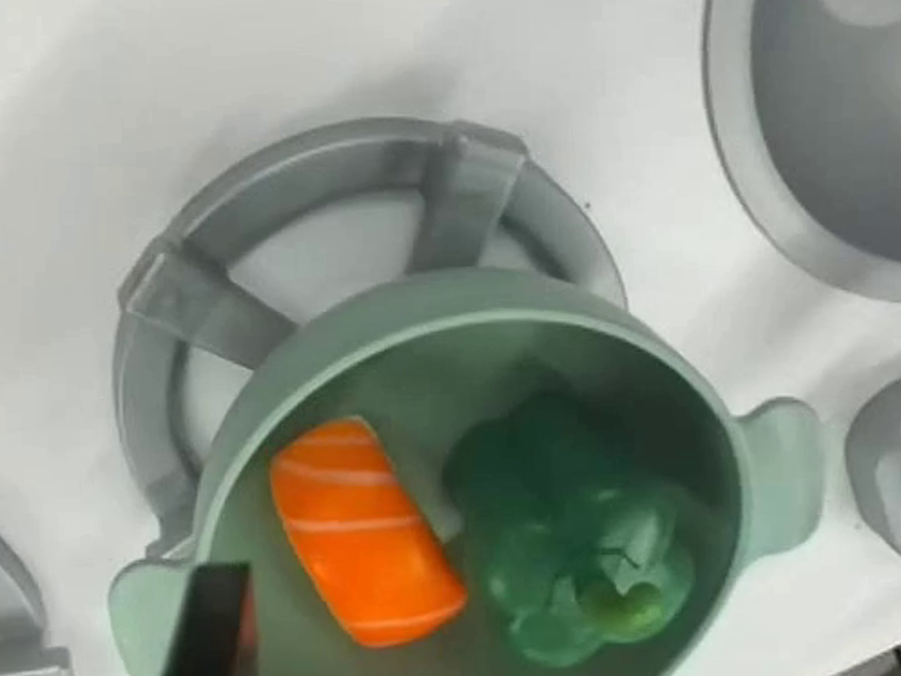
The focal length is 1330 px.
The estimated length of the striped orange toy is 5.3cm.
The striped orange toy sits 28.6cm from the camera.
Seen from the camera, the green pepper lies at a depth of 28.0cm.
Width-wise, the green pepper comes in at 4.6cm.
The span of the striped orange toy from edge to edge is 2.8cm.
